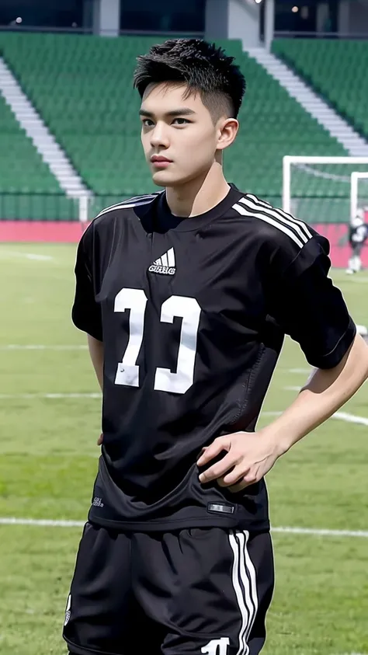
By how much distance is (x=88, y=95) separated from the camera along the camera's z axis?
73.4 meters

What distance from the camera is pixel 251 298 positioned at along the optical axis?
532 cm

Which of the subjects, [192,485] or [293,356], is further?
[293,356]

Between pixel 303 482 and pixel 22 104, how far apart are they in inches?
2316

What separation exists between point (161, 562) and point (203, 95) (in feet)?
3.26

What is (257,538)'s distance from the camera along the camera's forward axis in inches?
213

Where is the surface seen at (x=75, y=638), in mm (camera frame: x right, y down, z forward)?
(-234, 671, 5376)

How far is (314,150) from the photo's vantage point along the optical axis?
7005 centimetres

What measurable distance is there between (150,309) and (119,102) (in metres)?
68.5

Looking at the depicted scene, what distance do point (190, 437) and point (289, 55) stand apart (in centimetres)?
7430

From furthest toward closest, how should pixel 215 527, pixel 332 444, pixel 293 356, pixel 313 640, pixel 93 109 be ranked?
1. pixel 93 109
2. pixel 293 356
3. pixel 332 444
4. pixel 313 640
5. pixel 215 527

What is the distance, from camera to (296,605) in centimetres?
971

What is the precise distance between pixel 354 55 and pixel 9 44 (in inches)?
444

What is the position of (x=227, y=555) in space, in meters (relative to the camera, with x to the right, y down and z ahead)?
(0.09, 0.48, 5.24)

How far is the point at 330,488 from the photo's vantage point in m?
13.7

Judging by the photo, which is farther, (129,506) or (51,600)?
(51,600)

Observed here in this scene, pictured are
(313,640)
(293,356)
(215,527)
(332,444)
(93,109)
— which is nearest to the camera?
(215,527)

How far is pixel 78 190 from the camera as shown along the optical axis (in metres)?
65.2

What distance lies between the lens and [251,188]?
6580 centimetres

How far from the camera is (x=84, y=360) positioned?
23900 mm

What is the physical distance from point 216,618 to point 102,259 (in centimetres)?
94

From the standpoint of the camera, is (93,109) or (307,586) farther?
(93,109)

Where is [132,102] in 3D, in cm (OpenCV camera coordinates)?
(-153, -665, 7367)
